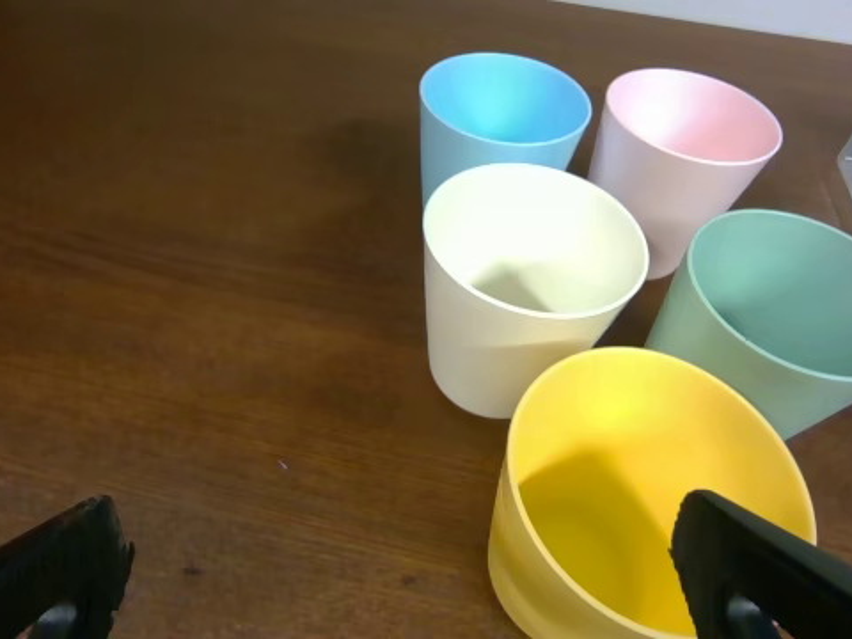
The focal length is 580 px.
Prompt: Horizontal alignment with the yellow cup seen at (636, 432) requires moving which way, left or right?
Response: right

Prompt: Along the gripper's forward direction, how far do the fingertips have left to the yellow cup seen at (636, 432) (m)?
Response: 0.080

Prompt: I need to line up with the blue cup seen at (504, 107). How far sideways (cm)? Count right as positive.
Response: 4.9

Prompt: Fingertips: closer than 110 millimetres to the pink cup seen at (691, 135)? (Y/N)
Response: N

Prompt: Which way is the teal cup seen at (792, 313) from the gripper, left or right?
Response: right

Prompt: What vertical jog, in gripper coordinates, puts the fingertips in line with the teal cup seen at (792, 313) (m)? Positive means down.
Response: 0.027

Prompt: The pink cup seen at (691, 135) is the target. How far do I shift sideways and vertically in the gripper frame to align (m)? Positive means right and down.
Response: [0.143, -0.029]

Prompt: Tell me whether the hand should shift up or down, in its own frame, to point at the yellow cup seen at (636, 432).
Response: down

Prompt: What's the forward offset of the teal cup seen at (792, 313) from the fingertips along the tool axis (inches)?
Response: 5.5

